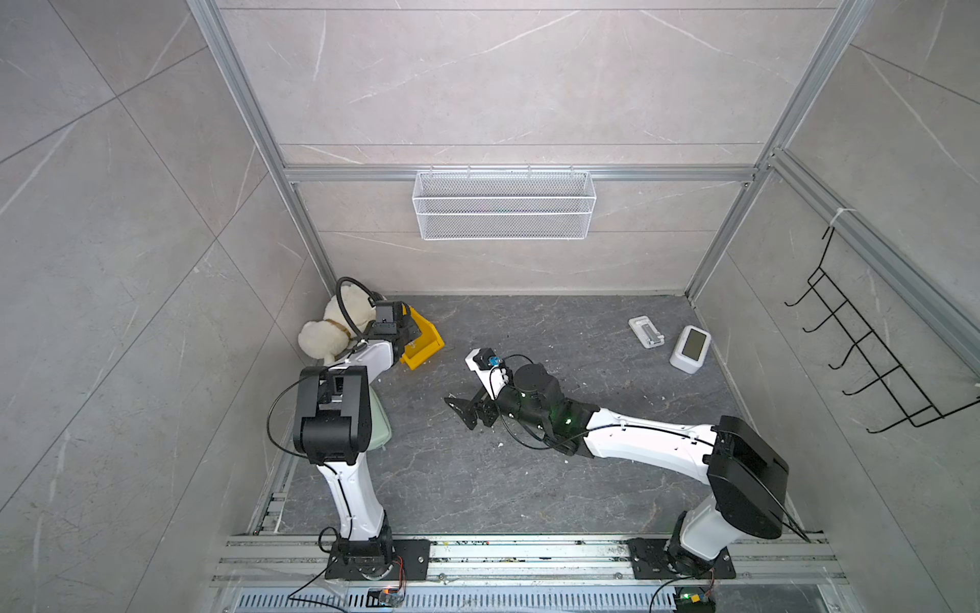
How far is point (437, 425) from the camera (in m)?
0.940
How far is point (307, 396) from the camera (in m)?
0.535
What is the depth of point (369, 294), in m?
0.878
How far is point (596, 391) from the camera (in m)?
1.002
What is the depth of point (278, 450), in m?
0.494
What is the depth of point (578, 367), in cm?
105.7
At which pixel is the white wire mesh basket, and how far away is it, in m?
(452, 209), 0.905 m
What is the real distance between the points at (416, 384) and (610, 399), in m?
0.526
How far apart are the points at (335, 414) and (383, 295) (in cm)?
76.9
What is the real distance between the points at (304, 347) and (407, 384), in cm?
29.8
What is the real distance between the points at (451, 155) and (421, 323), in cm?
45.0
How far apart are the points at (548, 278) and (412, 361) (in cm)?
51.0
